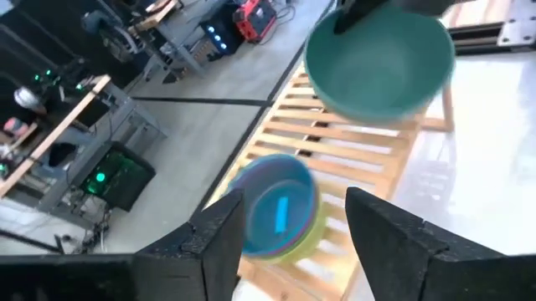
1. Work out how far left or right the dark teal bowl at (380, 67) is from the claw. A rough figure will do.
Probably 12 centimetres right.
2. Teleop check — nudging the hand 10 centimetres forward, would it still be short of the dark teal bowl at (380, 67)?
Yes.
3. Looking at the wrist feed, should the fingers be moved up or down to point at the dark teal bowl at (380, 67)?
Go up.
